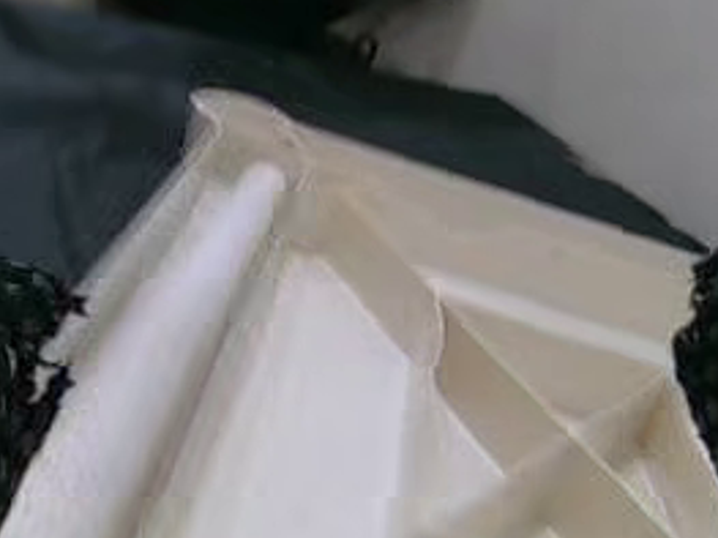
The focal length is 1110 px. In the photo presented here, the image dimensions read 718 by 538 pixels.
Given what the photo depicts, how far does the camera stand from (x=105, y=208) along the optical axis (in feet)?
1.61

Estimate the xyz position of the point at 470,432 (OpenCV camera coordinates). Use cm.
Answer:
(3.8, 5.7, 38.9)

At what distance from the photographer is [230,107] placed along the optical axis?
0.52m

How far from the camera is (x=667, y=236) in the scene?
0.75 meters

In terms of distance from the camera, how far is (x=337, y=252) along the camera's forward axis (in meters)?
0.49

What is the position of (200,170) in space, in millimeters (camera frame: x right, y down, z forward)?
(-68, -42, 470)

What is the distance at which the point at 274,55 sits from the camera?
2.739 ft

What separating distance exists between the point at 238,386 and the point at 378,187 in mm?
182

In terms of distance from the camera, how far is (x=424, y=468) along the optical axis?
35.4 centimetres

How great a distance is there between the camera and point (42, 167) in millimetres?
515

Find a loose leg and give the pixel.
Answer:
(124,443)

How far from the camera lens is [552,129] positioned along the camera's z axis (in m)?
0.91
